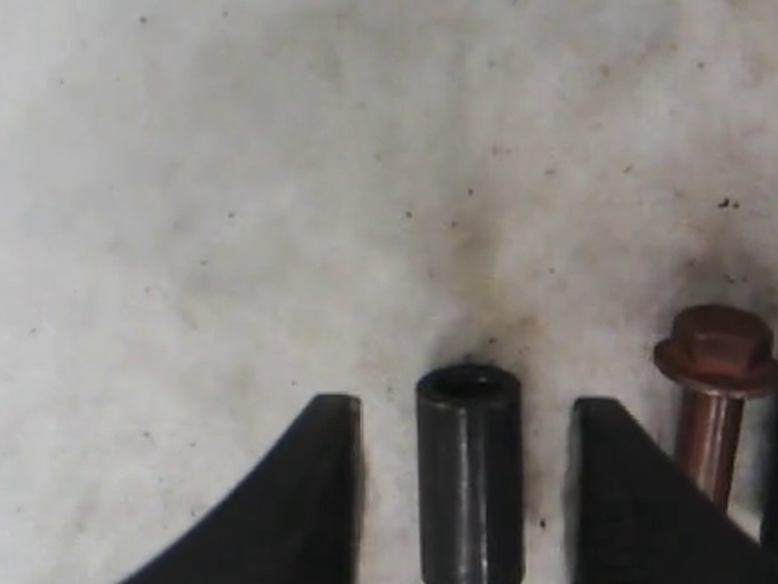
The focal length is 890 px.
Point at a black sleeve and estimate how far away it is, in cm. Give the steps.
Position in the image: (470, 480)
Endpoints: (418, 484), (522, 481)
Span in the image = √((522 - 418)² + (484 - 481)²) = 104 px
Real span ≈ 1.7 cm
Depth = focal length × real span / span in the image = 890 × 1.7 / 104 = 14.5 cm
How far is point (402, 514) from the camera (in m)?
0.160
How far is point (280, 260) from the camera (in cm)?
15.0
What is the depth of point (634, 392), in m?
0.158
